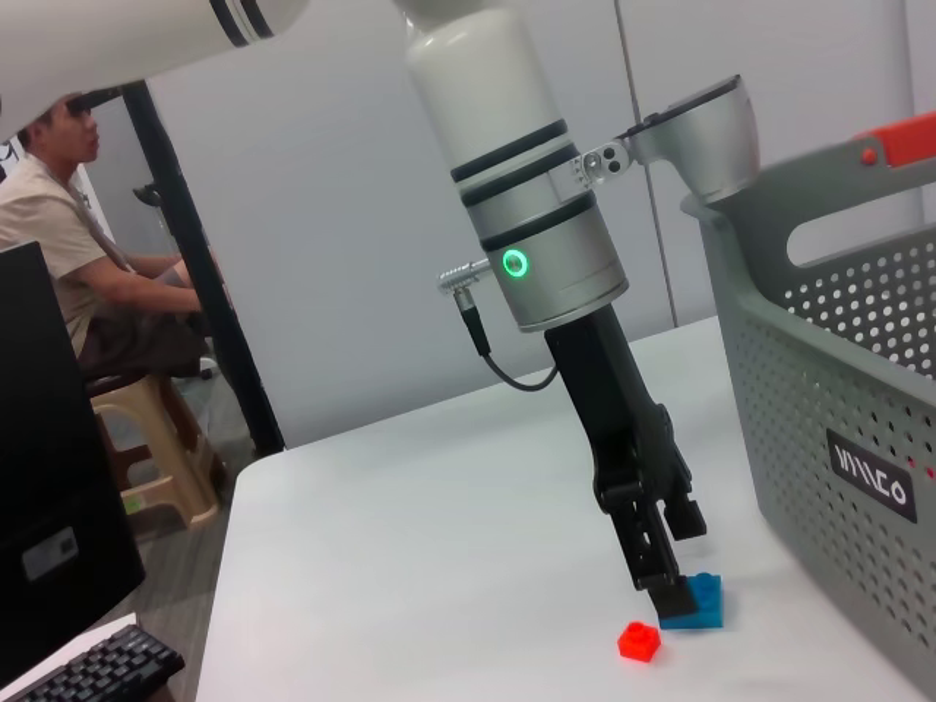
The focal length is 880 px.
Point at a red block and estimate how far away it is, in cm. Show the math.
Pixel: (636, 641)
Edges: (620, 635), (658, 648)
Size in pixels = √((658 - 620)² + (648 - 635)²) = 40 px
True size ≈ 1.9 cm
Distance = focal length × true size / size in pixels = 880 × 1.9 / 40 = 41.8 cm
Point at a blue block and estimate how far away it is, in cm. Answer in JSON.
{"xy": [702, 601], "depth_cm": 45.3}
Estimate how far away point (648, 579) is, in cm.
42.7
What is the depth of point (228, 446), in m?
2.81
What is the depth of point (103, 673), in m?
0.86
